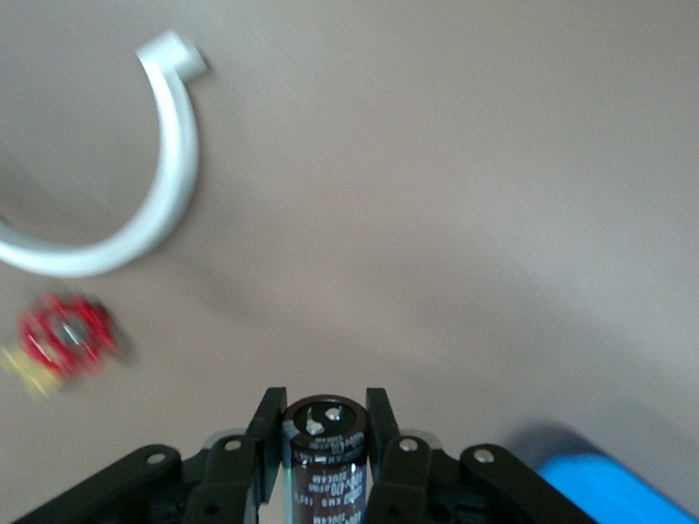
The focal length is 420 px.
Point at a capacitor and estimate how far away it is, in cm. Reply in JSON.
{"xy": [326, 460], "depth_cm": 13.2}
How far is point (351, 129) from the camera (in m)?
0.257
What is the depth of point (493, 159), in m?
0.260
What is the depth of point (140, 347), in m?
0.296
